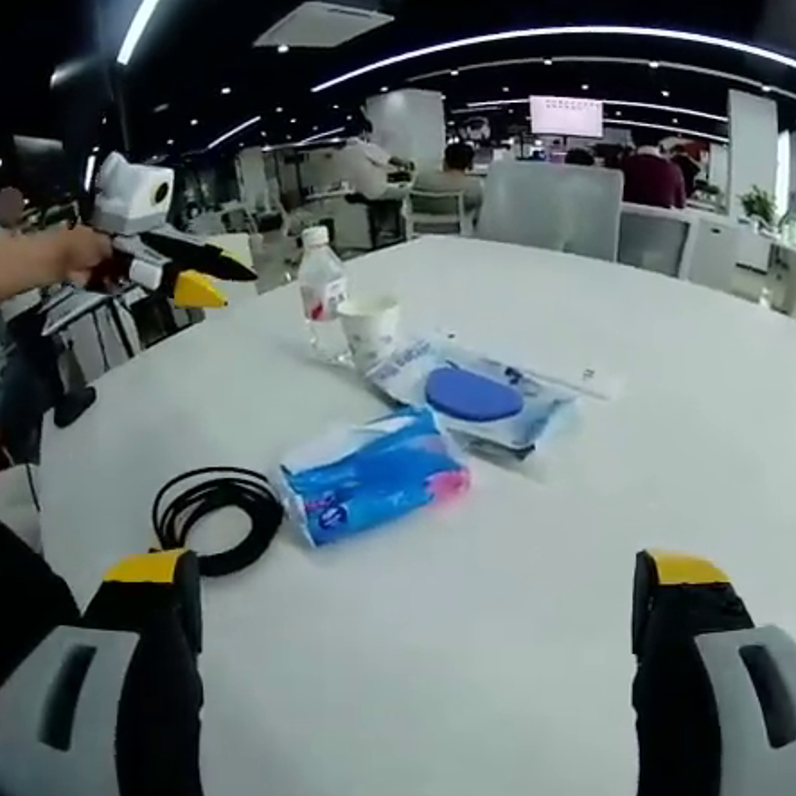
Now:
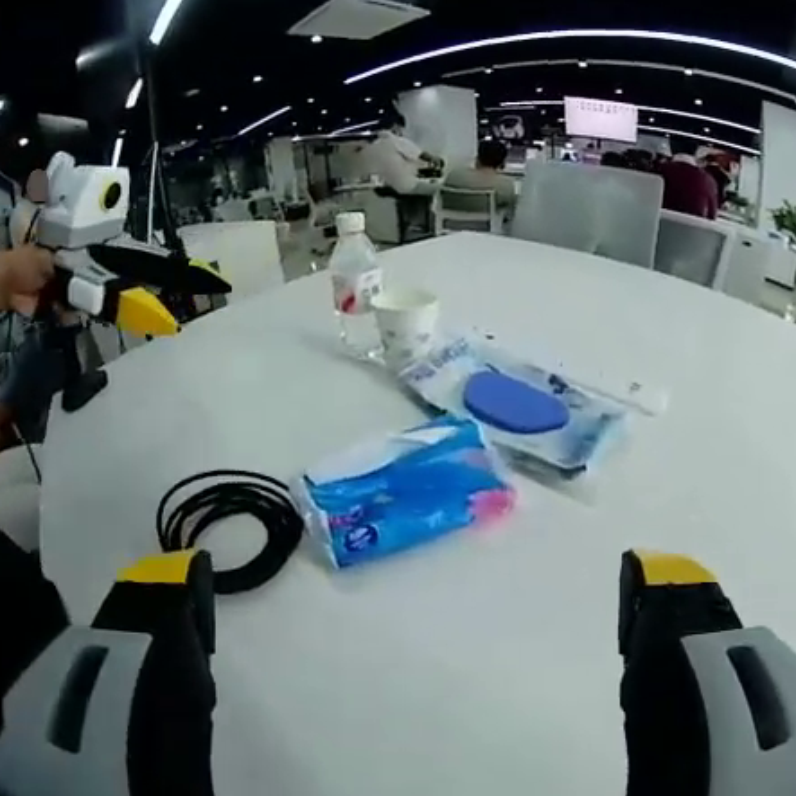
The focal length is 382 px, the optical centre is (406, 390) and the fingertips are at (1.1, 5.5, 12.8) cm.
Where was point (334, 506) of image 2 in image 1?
[309, 492]
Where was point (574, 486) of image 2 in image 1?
[526, 465]
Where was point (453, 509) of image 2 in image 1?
[413, 489]
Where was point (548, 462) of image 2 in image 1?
[502, 445]
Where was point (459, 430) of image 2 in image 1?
[416, 419]
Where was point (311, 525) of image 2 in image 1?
[289, 510]
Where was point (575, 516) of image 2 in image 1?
[528, 493]
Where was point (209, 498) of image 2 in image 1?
[198, 494]
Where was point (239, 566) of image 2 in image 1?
[226, 551]
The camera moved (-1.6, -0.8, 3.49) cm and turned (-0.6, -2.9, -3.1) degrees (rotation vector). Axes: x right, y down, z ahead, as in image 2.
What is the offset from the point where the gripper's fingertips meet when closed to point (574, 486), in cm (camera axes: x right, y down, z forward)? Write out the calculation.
In image 1: (526, 465)
Lens distortion: too large to triangulate
Depth by eye ≈ 28.5 cm
Right of the camera ≈ 13.7 cm
Down from the camera ≈ 7.8 cm
From the fingertips = (right, down, depth) − fingertips = (13.7, 7.8, 28.5) − (1.1, 5.5, 12.8) = (12.6, 2.3, 15.7) cm
Is that point where the fingertips would close? no
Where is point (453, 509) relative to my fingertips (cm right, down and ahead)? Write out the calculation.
In image 1: (413, 489)
Lens distortion: small
Without the rotation = (413, 489) rotated by (0.6, 2.9, 3.1) degrees = (427, 486)
Shift in x = 427 − 453 = -26 px
Pixels from centre = 427 − 406 = 21 px
Depth = (focal length × move right − pixels from centre × move ahead) ÷ shift = (382 × (-1.6) − 21 × 3.49) ÷ (-26) = (-611.2 − 73.29) ÷ (-26) = -684.49 ÷ (-26) = 26.3 cm
Right of the camera ≈ 3.4 cm
Down from the camera ≈ 8.5 cm
From the fingertips = (right, down, depth) − fingertips = (3.4, 8.5, 26.3) − (1.1, 5.5, 12.8) = (2.3, 3.0, 13.5) cm
Is that point where the fingertips would close? no
